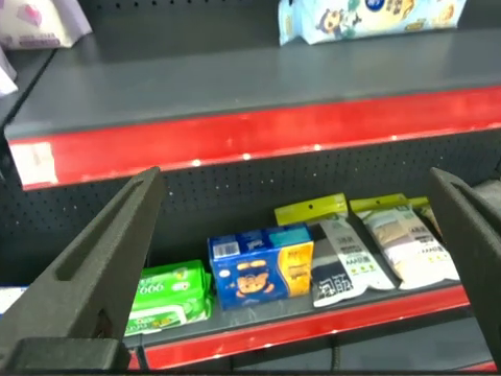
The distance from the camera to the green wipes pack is five hundred twenty millimetres.
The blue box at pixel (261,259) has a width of one hundred fifty-seven millimetres.
